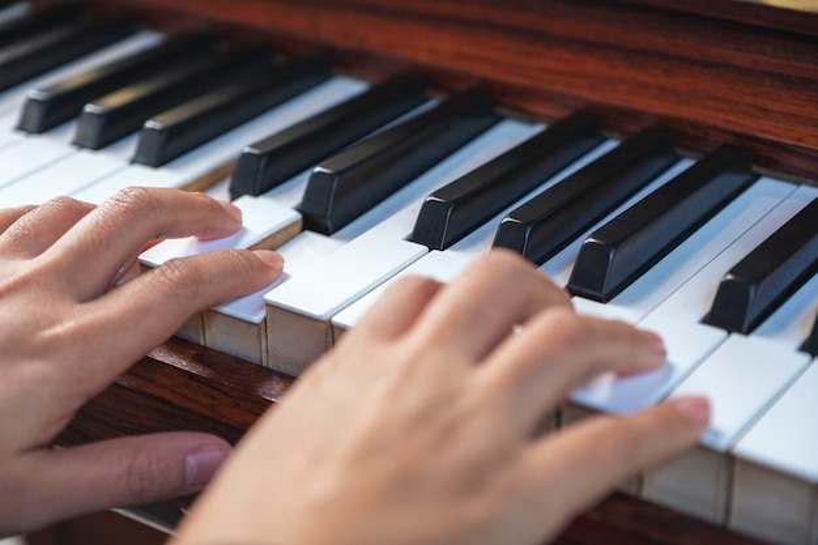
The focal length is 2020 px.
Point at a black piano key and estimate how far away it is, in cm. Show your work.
Location: (106, 80)
Edge pixels: (20, 119), (213, 35)
Apparent size = √((213 - 20)² + (119 - 35)²) = 210 px
Physical size ≈ 7.6 cm
Depth = focal length × physical size / apparent size = 2020 × 7.6 / 210 = 73.1 cm
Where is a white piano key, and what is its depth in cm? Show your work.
Location: (224, 147)
Edge pixels: (80, 199), (365, 84)
Apparent size = √((365 - 80)² + (199 - 84)²) = 307 px
Physical size ≈ 10.3 cm
Depth = focal length × physical size / apparent size = 2020 × 10.3 / 307 = 67.8 cm
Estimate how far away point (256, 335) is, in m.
0.566
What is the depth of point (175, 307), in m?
0.554
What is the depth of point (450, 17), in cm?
70.1
